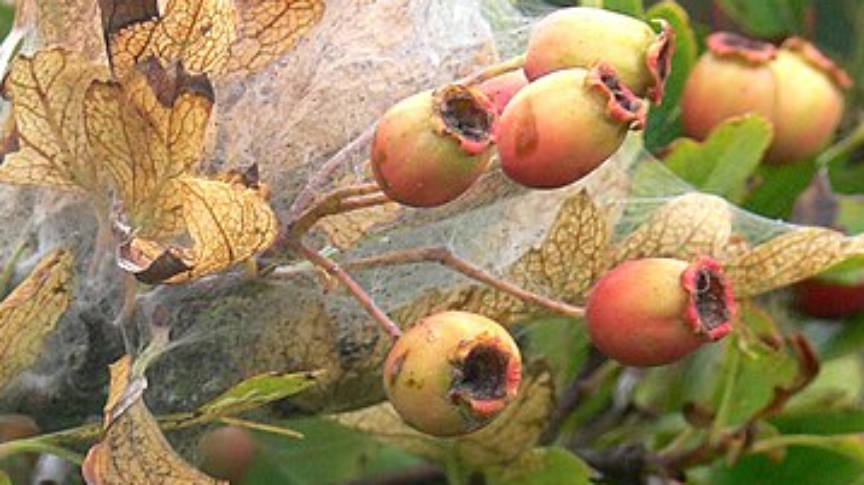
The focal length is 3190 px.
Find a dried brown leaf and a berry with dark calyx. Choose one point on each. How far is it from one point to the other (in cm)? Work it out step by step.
Dried brown leaf: at (146, 483), depth ≈ 24.1 cm
Berry with dark calyx: at (565, 126), depth ≈ 23.7 cm
Gap across the image ≈ 4.1 cm
Depth gap = 24.1 - 23.7 = 0.4 cm
Straight-line distance = sqrt(gap across the image^2 + depth gap^2) = sqrt(4.1^2 + 0.4^2) = 4.1 cm
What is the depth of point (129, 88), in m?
0.240
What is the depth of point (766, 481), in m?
0.306
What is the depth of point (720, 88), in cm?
28.8
